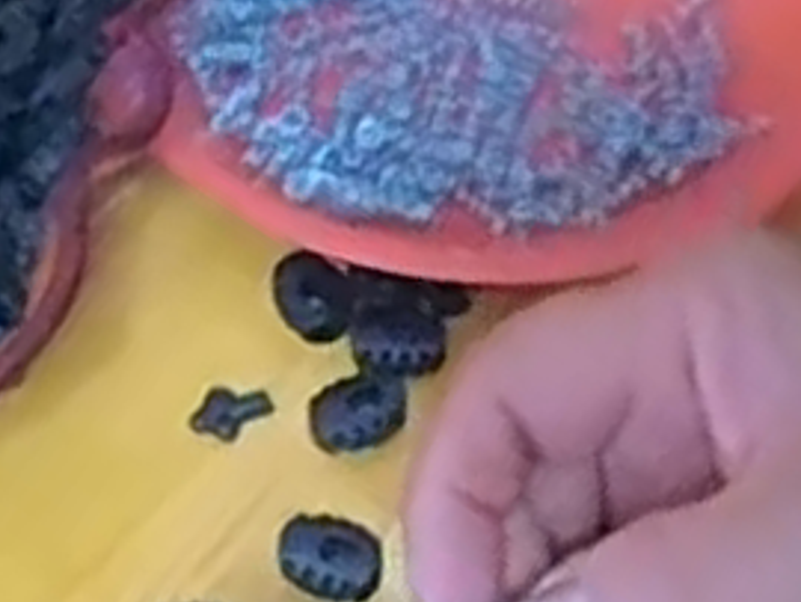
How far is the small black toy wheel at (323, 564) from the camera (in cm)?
39.0
